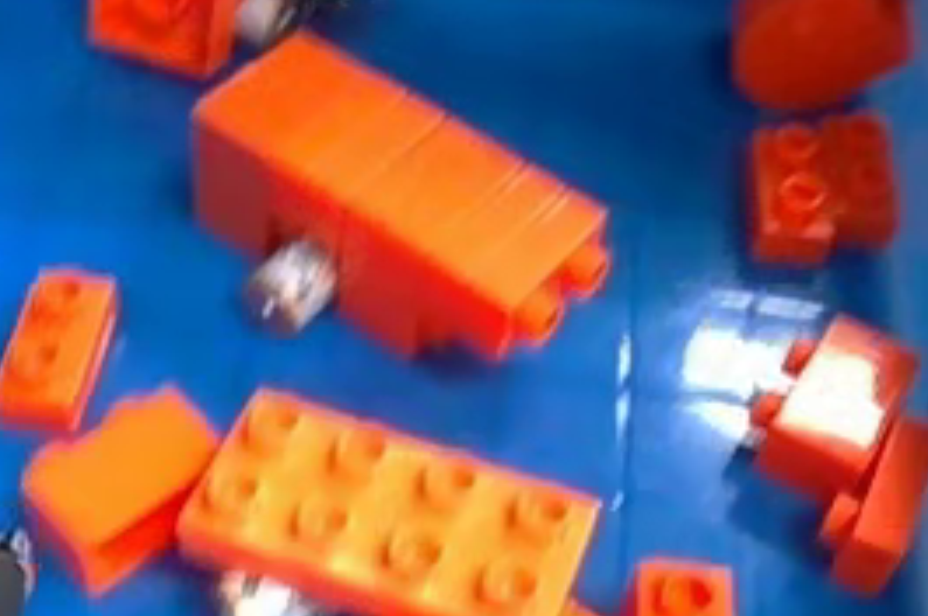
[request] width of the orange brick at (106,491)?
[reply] The span of the orange brick at (106,491) from edge to edge is 22 mm.
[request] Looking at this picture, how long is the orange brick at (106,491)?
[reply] The span of the orange brick at (106,491) along its longest direction is 32 mm.
